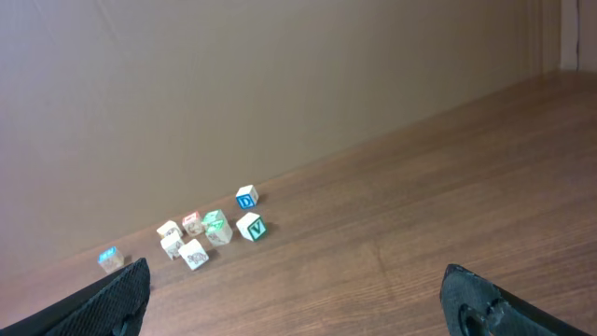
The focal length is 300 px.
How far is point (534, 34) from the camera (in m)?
0.557
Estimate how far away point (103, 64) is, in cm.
52.2
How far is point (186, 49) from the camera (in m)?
0.522
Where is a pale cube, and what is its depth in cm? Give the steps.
Pixel: (191, 251)
Edges: (186, 244), (200, 264)
Apparent size = sqrt((200 - 186)**2 + (264 - 244)**2) = 24 px
Real size ~ 3.7 cm
Distance from the camera = focal length * real size / apparent size = 300 * 3.7 / 24 = 46.2 cm
